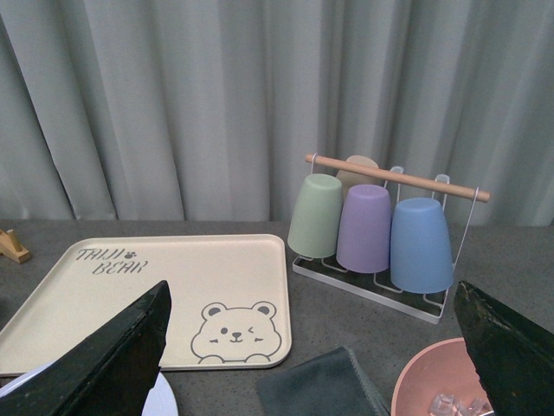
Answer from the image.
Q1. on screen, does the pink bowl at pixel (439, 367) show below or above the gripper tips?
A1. The pink bowl at pixel (439, 367) appears below the gripper tips in the picture.

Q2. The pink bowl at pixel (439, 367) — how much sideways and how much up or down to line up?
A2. Approximately 5.7 in to the right and 8.6 in down.

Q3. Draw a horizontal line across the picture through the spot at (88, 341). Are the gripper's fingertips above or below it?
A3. In the picture, the gripper's fingertips are above the spot at (88, 341).

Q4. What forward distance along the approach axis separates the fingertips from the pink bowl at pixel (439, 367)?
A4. Around 5.1 in to go.

